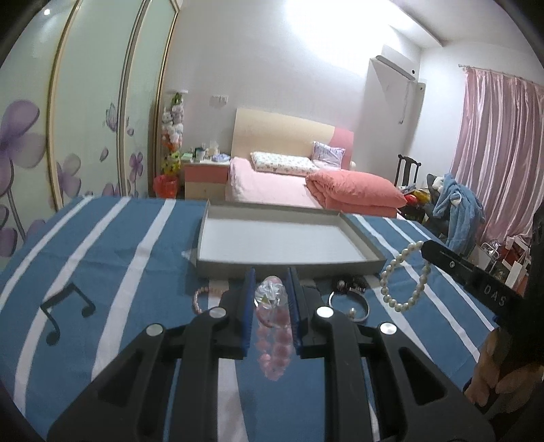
Out of the shallow grey tray at pixel <360, 264> and the pink bed at pixel <272, 184>, the one further from the camera is the pink bed.
Along the camera's viewing axis, the surface at <251, 385> is 15.7 centimeters out.
Looking through the camera, the cloth at pixel <119, 265> is about 25.2 centimeters away.
Measured in 3D, the distance from the shallow grey tray at pixel <360, 264> to the pink bed at pixel <272, 184> is 138.8 centimeters.
The distance from the nightstand at pixel <204, 177> to the folded coral quilt at pixel <354, 190> is 138.0 centimeters.
Measured in 3D, the distance from the surface at <109, 276> to the cloth at pixel <119, 265> is 2.8 centimeters.
